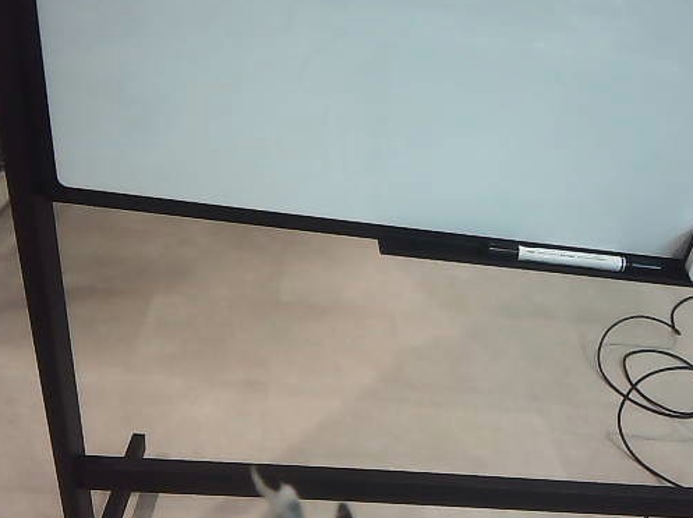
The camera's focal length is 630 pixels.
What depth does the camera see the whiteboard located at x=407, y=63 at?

About 53.1 cm

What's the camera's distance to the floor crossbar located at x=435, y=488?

About 79.3 cm

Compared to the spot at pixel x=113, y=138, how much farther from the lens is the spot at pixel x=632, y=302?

About 127.4 cm

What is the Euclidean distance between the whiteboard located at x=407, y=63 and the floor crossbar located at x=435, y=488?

About 52.8 cm

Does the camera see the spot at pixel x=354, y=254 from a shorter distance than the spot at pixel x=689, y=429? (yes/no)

No

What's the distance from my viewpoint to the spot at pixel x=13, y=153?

About 55.8 cm

